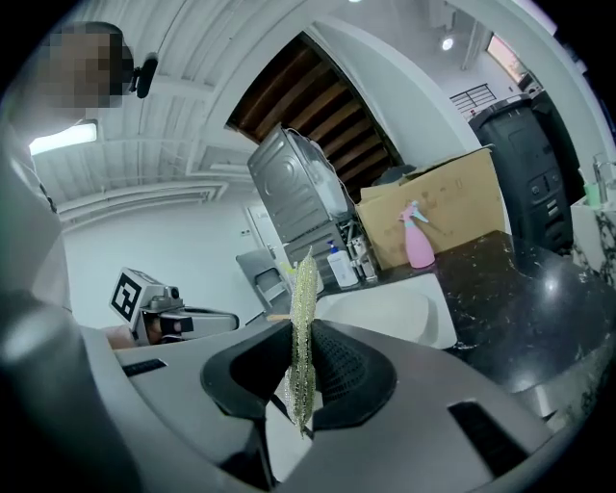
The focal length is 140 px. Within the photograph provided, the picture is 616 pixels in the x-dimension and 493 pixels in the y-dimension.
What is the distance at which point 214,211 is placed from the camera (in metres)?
2.221

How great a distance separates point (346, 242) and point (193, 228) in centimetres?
220.1

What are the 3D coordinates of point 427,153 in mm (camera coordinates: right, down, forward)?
(970, -737, 839)

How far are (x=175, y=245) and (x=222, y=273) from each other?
79.7 centimetres

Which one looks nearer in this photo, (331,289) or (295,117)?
(331,289)

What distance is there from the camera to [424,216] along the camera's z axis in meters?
0.406

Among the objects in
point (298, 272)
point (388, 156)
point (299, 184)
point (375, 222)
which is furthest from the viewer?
point (388, 156)

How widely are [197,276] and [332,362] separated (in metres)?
2.255

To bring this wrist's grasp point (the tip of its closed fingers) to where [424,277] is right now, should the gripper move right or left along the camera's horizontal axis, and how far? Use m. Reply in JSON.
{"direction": "right", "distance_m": 0.374}

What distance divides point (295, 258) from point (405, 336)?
96.1 centimetres

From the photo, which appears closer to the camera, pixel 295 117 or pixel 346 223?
pixel 346 223

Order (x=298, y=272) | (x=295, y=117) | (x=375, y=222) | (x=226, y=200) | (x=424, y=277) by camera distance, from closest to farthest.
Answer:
(x=298, y=272), (x=424, y=277), (x=375, y=222), (x=295, y=117), (x=226, y=200)

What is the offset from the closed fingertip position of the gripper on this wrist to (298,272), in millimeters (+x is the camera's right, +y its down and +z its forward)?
(1, -31, 10)

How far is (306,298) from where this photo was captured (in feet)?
0.353

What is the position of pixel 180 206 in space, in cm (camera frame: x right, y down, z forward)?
(-194.5, -61.4, 180.5)

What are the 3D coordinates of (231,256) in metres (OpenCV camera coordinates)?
(-1.198, 0.170, 2.189)

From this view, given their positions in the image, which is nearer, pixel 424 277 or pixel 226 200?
pixel 424 277

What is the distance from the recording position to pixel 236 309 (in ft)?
6.305

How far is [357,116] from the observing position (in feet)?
4.657

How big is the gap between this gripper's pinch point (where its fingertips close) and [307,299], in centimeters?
1.4

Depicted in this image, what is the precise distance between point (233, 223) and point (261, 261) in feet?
2.785

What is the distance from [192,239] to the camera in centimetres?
182.7

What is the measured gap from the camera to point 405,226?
435mm

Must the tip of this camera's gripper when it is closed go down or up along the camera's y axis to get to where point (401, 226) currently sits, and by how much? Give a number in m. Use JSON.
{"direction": "up", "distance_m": 0.123}

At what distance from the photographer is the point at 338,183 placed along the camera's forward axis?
1.113 m

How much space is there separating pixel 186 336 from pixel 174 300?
0.080 m

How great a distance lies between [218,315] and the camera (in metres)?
0.164
